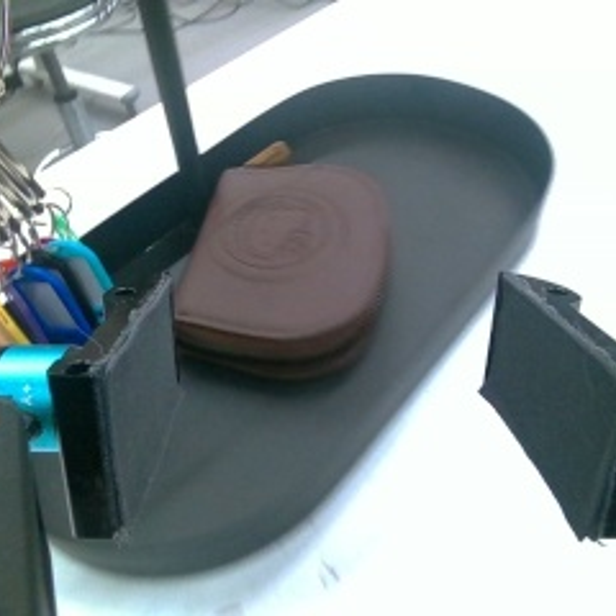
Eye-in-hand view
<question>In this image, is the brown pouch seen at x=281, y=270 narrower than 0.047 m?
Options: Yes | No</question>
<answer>No</answer>
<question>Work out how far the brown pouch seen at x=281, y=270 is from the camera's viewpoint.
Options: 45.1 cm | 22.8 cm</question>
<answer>22.8 cm</answer>
